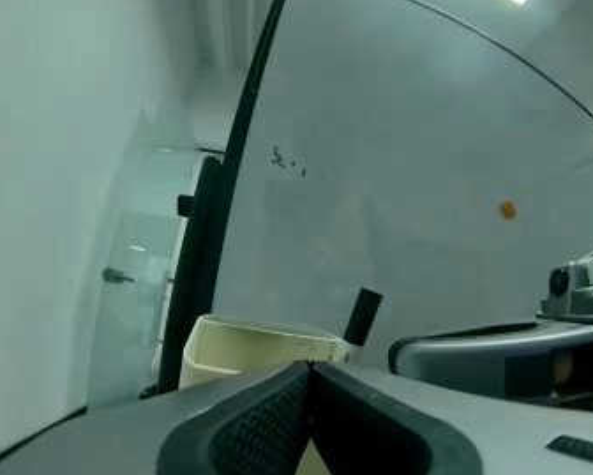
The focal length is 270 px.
point (166, 251) compared to the bin at pixel (251, 346), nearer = bin at pixel (251, 346)
front-most of point (295, 336), point (223, 110) = point (295, 336)
distant one of point (246, 384), point (440, 20) = point (440, 20)
